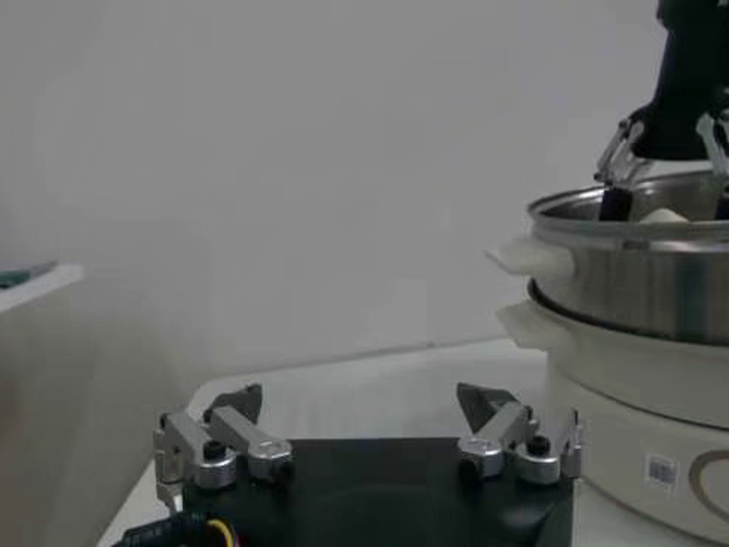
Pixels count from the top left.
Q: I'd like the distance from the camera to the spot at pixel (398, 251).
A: Approx. 70.4cm.
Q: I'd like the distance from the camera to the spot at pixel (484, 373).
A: Approx. 62.5cm.
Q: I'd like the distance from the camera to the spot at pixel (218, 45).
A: Approx. 64.3cm.
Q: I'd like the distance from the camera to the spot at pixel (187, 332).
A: Approx. 72.3cm.
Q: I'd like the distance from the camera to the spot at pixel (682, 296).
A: Approx. 30.1cm.
